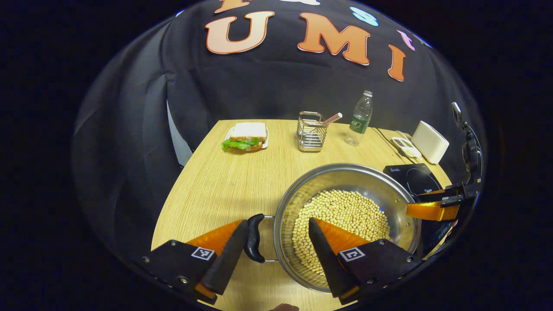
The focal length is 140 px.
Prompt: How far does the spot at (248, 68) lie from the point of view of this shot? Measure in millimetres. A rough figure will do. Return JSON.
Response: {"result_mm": 497}

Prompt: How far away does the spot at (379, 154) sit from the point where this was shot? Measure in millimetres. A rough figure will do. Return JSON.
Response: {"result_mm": 428}

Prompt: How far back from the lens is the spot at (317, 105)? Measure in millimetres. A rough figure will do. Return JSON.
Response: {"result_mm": 650}

